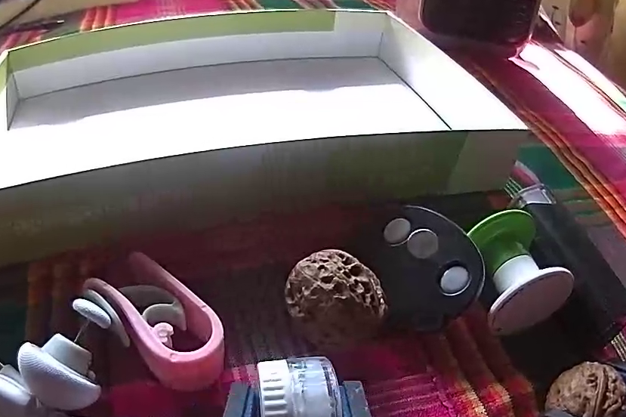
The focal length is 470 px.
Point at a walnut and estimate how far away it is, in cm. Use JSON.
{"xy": [334, 298], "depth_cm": 12.6}
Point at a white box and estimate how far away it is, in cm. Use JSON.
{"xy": [183, 124], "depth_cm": 21.7}
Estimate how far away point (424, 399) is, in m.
0.135
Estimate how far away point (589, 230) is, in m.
0.196
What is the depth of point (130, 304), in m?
0.128
